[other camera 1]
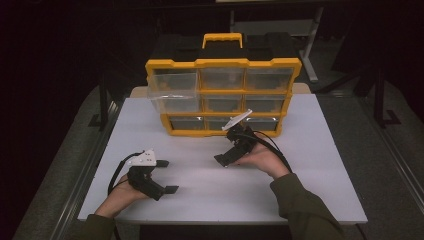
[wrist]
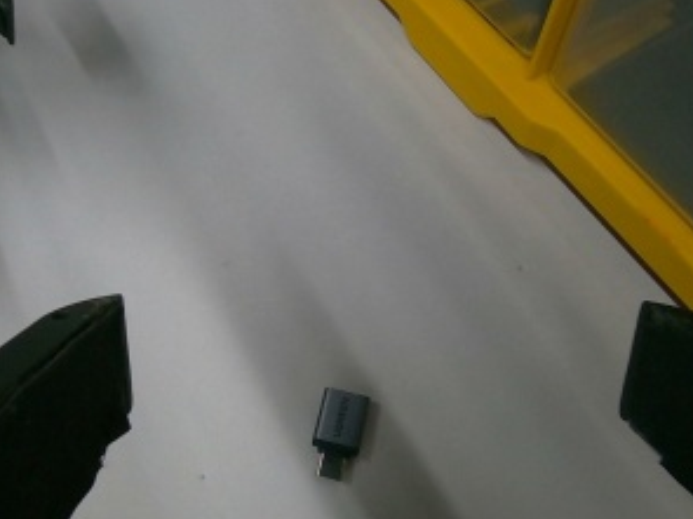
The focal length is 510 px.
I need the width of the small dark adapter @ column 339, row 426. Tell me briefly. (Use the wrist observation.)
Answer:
Just about 1.4 centimeters.
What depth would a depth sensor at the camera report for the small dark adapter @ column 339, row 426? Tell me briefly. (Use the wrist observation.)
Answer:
Roughly 15.6 centimeters from the viewpoint.
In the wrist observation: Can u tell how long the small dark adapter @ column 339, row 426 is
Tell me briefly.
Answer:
around 2.6 centimeters
